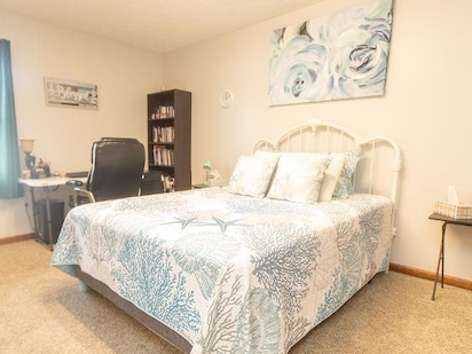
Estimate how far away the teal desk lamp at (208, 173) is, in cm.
386.3
